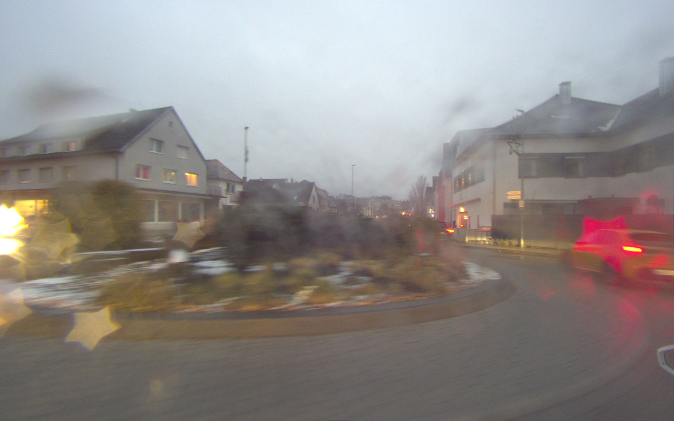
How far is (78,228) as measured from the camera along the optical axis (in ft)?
24.7

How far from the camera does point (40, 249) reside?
6416mm

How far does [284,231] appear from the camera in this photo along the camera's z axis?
17.5ft

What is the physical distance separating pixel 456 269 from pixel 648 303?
200 inches

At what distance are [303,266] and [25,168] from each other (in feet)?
153

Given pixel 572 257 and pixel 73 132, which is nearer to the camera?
pixel 572 257

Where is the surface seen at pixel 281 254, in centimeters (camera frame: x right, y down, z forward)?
(-92, 63, 544)

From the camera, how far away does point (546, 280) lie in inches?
323

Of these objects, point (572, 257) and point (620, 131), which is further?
point (620, 131)

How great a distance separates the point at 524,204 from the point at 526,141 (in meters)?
4.27

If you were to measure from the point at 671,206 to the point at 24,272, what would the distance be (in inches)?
1029

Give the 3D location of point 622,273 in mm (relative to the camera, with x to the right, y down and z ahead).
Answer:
(6727, 1372, 8201)

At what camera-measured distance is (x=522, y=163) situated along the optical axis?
976 inches

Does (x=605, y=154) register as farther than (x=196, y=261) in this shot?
Yes

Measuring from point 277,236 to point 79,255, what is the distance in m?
4.22

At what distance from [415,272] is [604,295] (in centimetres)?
386

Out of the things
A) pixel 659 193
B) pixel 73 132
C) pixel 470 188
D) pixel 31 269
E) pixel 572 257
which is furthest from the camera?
pixel 73 132

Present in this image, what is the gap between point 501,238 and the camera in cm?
2352

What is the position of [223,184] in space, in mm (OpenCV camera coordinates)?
(-15373, -3632, 45634)

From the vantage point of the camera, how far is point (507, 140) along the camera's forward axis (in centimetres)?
2479

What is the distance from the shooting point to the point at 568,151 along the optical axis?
24.3 meters

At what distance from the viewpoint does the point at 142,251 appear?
24.2ft

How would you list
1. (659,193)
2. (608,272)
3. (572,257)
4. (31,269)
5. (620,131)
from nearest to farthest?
(31,269), (608,272), (572,257), (659,193), (620,131)
